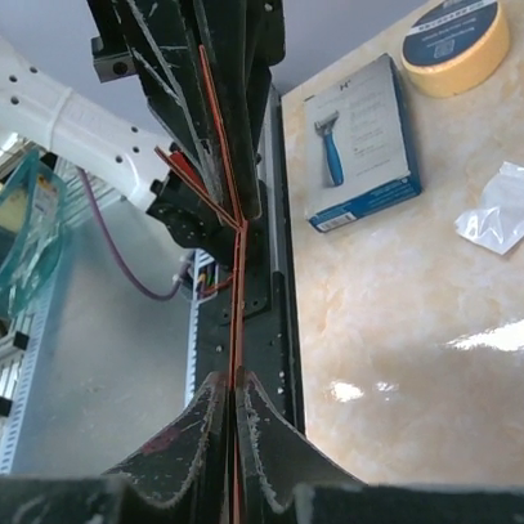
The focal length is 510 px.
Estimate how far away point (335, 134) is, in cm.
55.4
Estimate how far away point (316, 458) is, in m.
0.09
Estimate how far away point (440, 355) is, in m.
0.41
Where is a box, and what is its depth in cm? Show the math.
Position in the image: (371, 135)
Endpoints: (307, 153), (411, 131)
Apparent size = sqrt((411 - 307)^2 + (153 - 131)^2) = 106 px
Actual size ≈ 11.6 cm
Distance from the camera = focal length * actual size / apparent size = 510 * 11.6 / 106 = 55.8 cm
